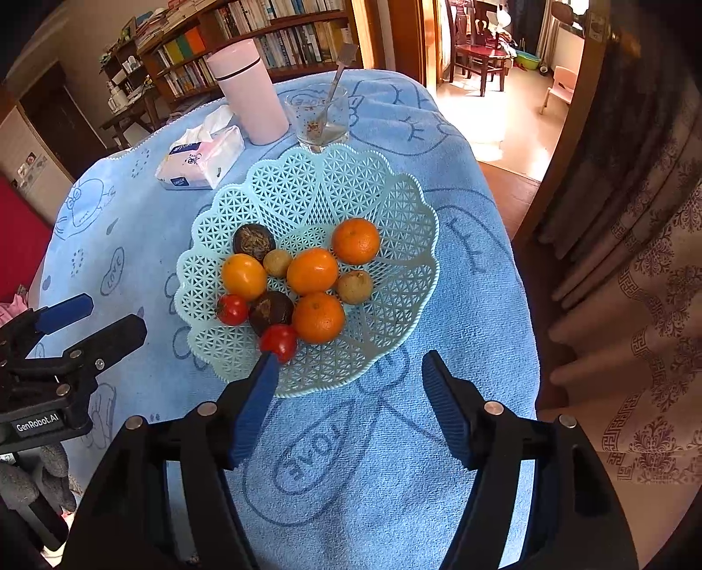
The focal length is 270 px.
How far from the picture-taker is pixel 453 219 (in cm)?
21.1

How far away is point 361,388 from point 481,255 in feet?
0.45

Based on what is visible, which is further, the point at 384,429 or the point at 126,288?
the point at 126,288

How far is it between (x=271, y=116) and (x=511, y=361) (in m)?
0.39

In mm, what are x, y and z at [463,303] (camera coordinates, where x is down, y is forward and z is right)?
(11, 180, 82)

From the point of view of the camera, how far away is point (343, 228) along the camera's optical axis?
0.21 m

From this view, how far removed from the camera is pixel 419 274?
0.18 m

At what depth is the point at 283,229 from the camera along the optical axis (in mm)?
260

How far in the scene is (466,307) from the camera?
17.8 centimetres

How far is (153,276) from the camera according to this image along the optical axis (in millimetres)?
277

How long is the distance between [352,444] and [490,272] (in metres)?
0.16

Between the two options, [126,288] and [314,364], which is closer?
[314,364]

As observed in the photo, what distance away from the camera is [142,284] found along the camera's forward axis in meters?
0.28

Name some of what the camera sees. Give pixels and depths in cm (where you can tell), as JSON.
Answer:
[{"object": "tomato", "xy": [278, 340], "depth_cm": 17.9}, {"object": "curtain", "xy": [635, 285]}, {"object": "pale green lattice basket", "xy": [316, 184], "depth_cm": 24.8}]

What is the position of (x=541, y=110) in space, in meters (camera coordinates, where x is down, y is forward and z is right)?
(-1.592, 1.545, 1.736)

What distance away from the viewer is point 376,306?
20.5cm

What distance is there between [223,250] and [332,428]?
187mm

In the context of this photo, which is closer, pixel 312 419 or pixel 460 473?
pixel 460 473
